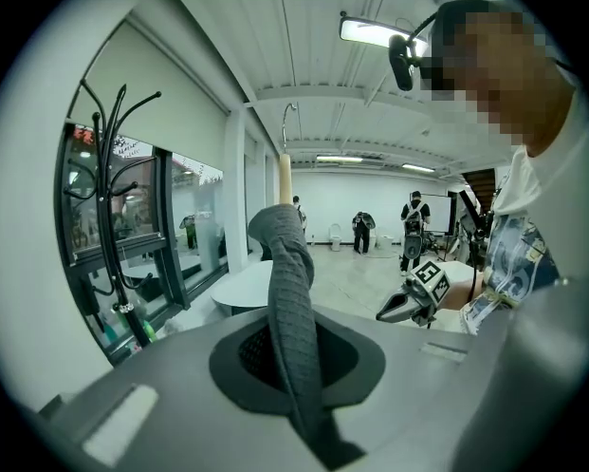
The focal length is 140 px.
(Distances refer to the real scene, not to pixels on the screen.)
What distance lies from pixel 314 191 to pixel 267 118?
9.034 ft

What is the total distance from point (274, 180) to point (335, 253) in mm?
2583

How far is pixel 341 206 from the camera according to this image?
4.432 metres

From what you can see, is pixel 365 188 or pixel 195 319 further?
pixel 365 188

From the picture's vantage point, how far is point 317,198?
176.28 inches

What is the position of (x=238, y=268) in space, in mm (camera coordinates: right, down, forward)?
(-727, 420, 1760)

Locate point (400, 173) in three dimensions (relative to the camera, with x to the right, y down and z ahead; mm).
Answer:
(3536, -2088, 3915)

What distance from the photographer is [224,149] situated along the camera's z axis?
1503mm

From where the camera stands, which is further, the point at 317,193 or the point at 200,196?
the point at 317,193

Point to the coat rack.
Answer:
(108, 234)

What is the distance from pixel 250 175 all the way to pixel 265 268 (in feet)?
5.873

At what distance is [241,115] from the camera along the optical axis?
1.456 metres

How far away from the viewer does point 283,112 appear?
6.312 feet

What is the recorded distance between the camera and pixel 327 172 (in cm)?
428.7

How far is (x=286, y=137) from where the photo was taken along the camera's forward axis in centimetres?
283.0

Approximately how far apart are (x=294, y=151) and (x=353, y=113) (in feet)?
5.613

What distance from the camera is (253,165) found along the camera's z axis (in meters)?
2.512

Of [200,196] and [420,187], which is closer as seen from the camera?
[200,196]
